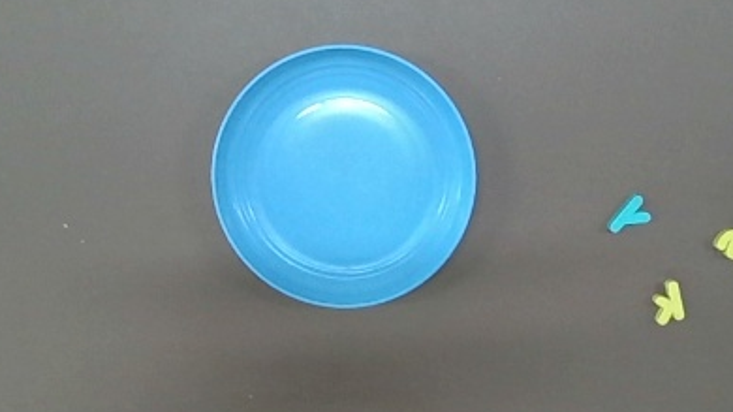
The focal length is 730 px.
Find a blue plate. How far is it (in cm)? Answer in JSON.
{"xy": [346, 175], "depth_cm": 56.3}
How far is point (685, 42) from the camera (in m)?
0.551
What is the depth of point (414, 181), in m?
0.562
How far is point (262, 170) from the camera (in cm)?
55.9
